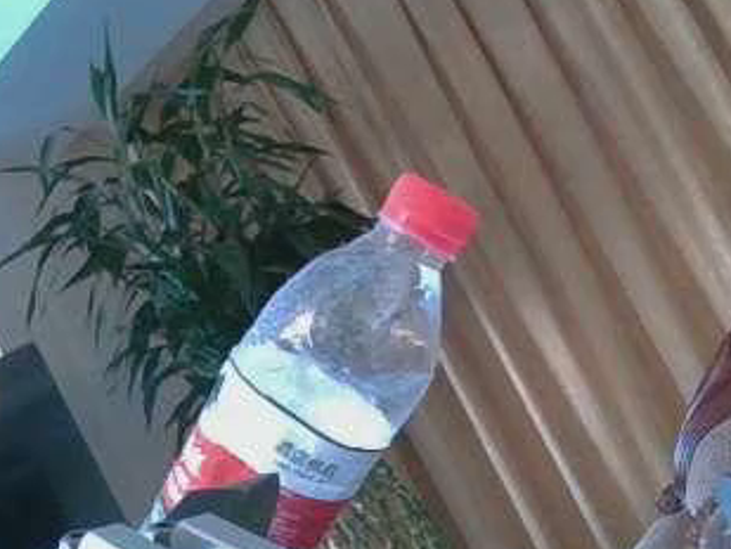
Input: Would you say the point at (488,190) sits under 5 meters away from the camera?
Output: Yes
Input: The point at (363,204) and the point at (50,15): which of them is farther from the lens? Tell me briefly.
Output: The point at (363,204) is further.
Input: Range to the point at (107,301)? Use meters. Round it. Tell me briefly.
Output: The depth is 3.0 meters.
